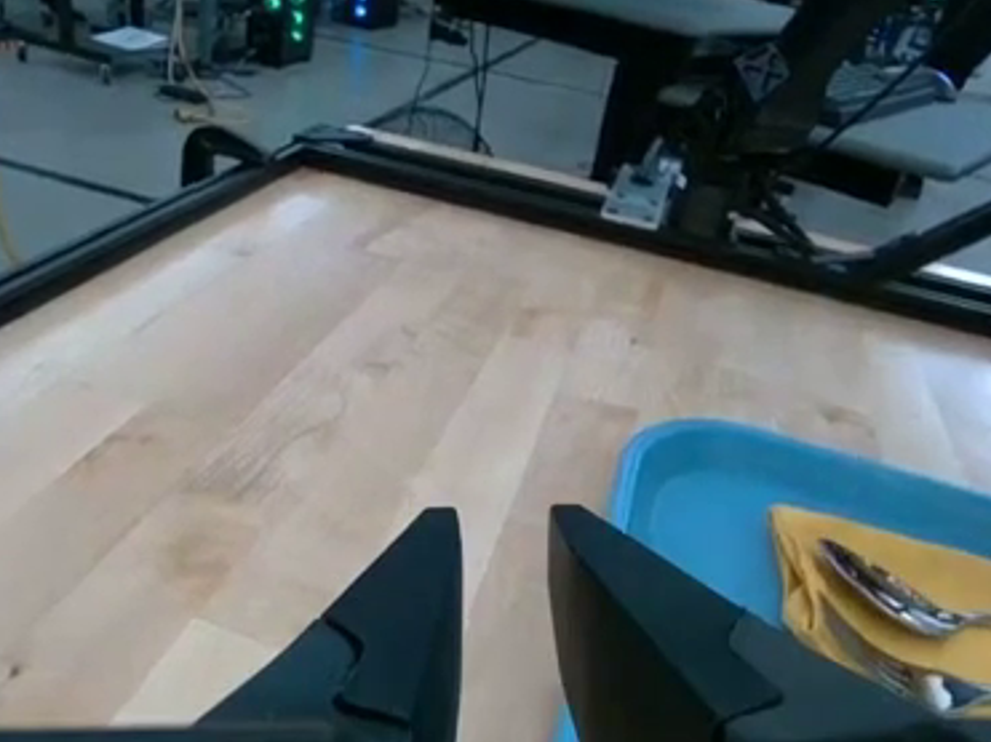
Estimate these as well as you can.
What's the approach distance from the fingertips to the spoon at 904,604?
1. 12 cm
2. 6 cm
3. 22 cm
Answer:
3
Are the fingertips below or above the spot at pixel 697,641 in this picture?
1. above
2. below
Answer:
1
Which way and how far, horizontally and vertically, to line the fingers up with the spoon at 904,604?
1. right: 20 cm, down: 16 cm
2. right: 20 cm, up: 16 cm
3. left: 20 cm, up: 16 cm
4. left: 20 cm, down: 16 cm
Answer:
1
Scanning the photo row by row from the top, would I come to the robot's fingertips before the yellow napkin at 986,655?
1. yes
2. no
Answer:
1
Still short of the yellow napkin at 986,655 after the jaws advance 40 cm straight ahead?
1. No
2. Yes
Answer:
1
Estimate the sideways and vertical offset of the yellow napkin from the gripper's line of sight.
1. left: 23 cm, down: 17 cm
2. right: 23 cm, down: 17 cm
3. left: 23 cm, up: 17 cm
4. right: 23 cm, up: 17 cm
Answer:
2
